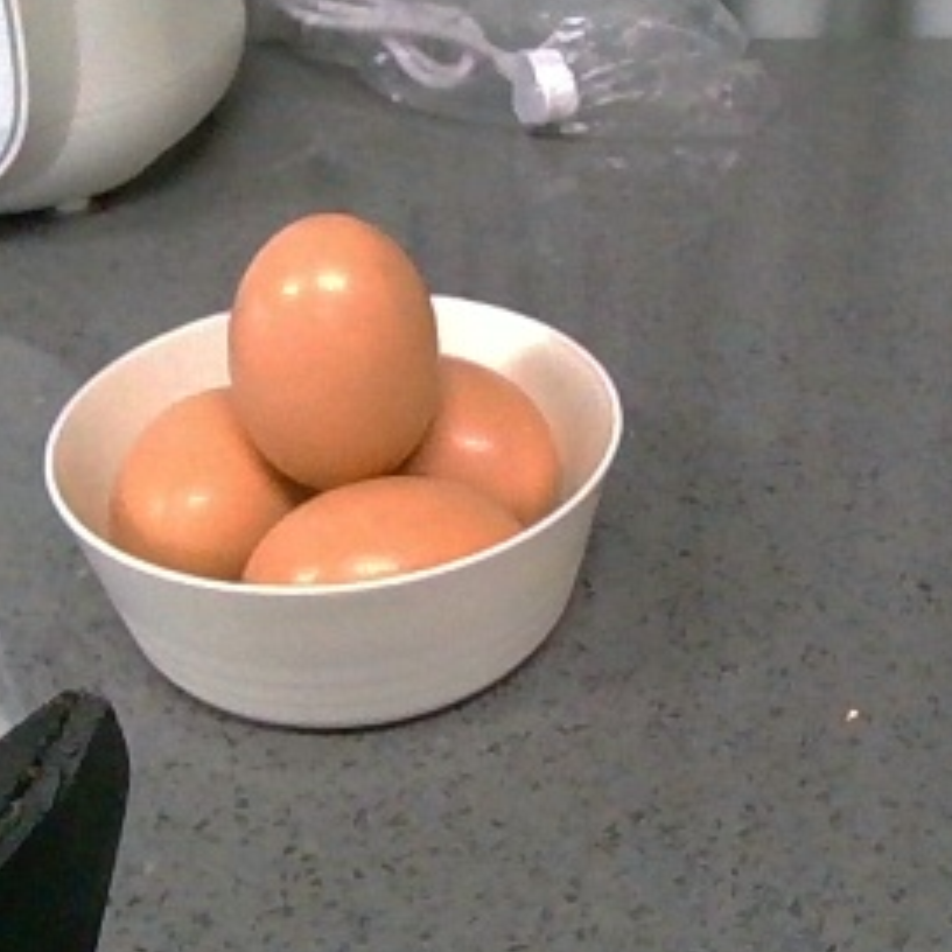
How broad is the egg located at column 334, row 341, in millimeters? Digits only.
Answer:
41
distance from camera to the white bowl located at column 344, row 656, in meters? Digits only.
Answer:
0.253
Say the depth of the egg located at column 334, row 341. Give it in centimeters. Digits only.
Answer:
26.8
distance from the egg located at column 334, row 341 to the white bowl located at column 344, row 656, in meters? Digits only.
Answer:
0.060
